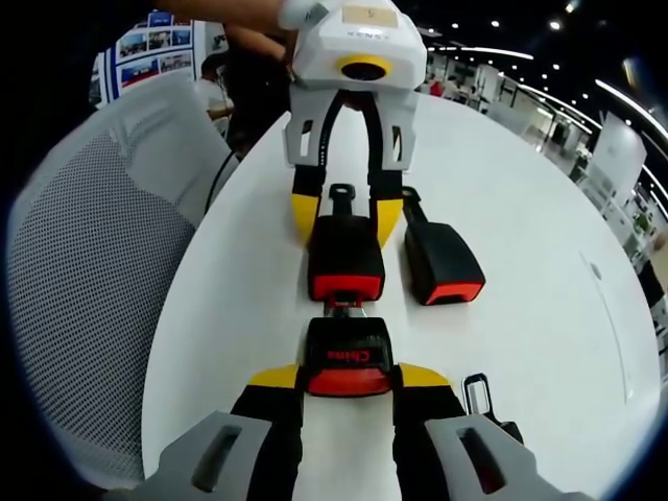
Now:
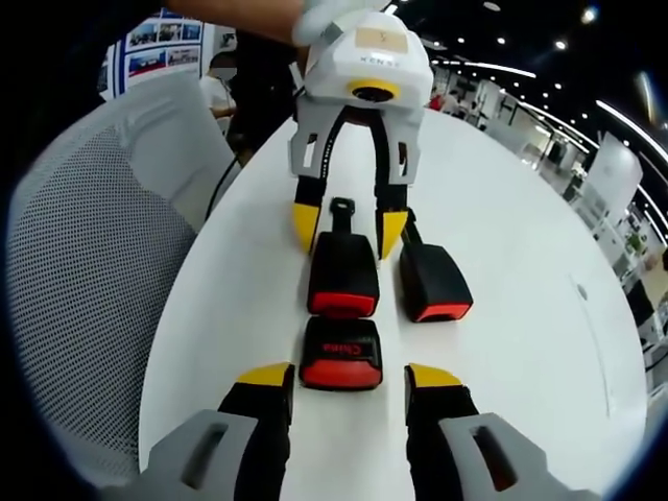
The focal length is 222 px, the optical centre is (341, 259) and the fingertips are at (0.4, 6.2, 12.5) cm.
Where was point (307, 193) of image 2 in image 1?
[305, 183]
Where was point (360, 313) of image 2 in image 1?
[366, 296]
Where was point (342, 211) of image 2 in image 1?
[342, 196]
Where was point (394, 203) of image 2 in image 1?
[388, 190]
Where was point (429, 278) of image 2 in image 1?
[437, 257]
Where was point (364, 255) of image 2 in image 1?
[368, 235]
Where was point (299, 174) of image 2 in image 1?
[295, 164]
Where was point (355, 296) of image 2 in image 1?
[359, 277]
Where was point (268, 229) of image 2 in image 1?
[268, 221]
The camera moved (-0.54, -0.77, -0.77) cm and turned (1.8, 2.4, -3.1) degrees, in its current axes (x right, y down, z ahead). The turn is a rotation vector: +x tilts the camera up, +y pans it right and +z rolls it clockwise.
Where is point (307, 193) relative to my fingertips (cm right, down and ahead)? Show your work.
Match in image 1: (305, 183)
Lens distortion: too large to triangulate
Depth by eye ≈ 16.8 cm
Right of the camera ≈ -2.7 cm
Down from the camera ≈ -5.2 cm
Offset = (right, down, depth) - fingertips = (-2.7, -5.2, 16.8) - (0.4, 6.2, 12.5) = (-3.1, -11.4, 4.3) cm
Between the fingers? no
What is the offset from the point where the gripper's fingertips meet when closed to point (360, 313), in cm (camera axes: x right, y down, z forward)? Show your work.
Match in image 1: (366, 296)
Lens distortion: small
Corrected for the turn = (366, 296) rotated by (-1.8, -2.4, 3.1) degrees = (355, 304)
Disparity in y = 304 - 313 = -9 px, too small to triangulate
Depth by eye ≈ 15.9 cm
Right of the camera = (x - centre x) · depth / focal length = (360 - 341) · 15.9 / 222 = 1.4 cm
Down from the camera = (y - centre y) · depth / focal length = (313 - 259) · 15.9 / 222 = 3.9 cm
Offset = (right, down, depth) - fingertips = (1.4, 3.9, 15.9) - (0.4, 6.2, 12.5) = (1.0, -2.3, 3.4) cm
Between the fingers? no
